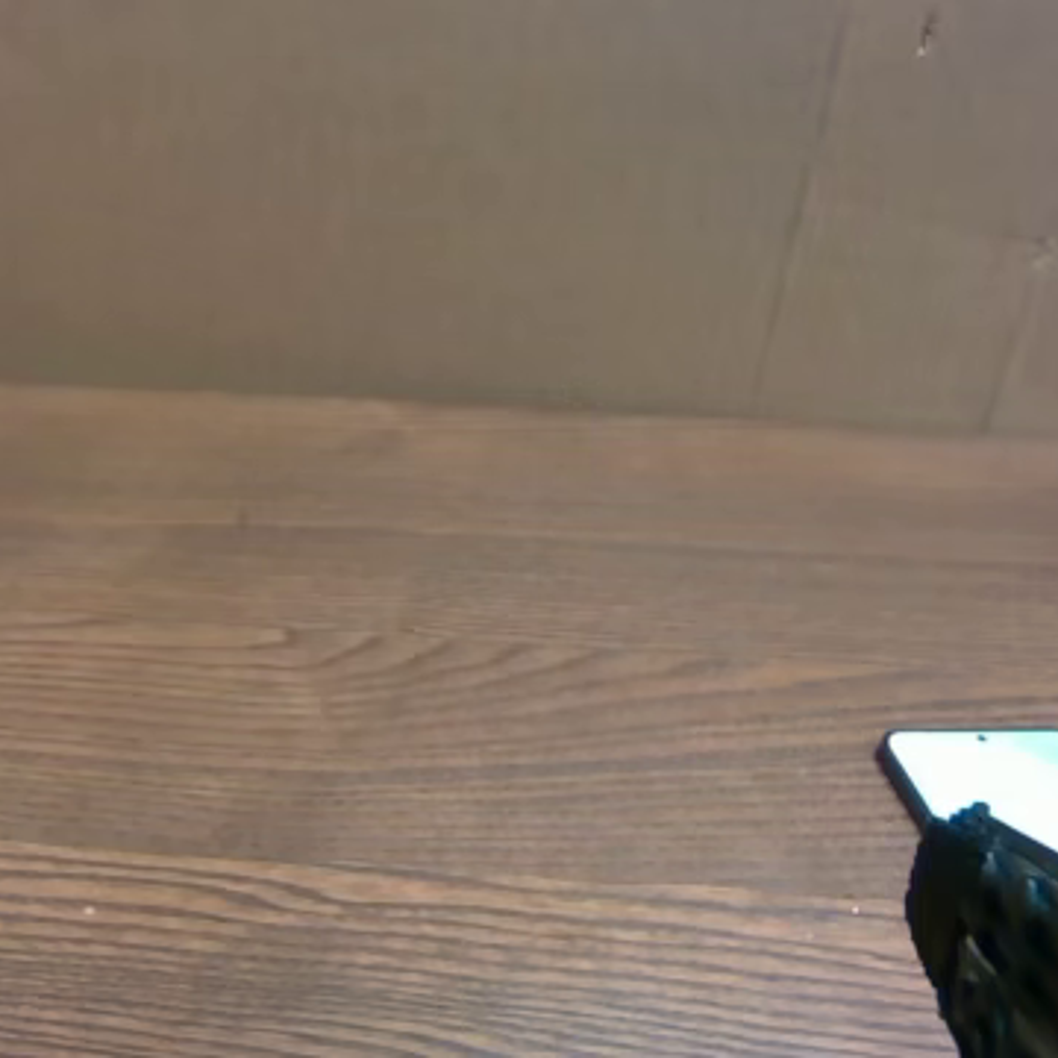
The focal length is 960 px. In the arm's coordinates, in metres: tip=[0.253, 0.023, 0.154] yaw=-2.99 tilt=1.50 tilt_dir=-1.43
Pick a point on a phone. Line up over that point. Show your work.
Phone: at (1033, 774)
Where the gripper would land: below the image
Error right in the image ~ 0.222 m
Error up in the image ~ 0.176 m
Image right, in the arm's axes = (cos(yaw), sin(yaw)) = (cos(-2.99), sin(-2.99)) = (-0.989, -0.151)
Image up, in the arm's axes = (-sin(yaw), cos(yaw)) = (0.151, -0.989)
Move = error right * image right + error up * image up = 0.222 * (-0.989, -0.151) + 0.176 * (0.151, -0.989) = (-0.193, -0.208) m
Goal = tip + move = (0.253, 0.023) + (-0.193, -0.208) = (0.060, -0.185) m
Length of the move = sqrt((-0.193)**2 + (-0.208)**2) = 0.284 m
Lined up already (within 0.02 m)? 0.284 >= 0.02, so no
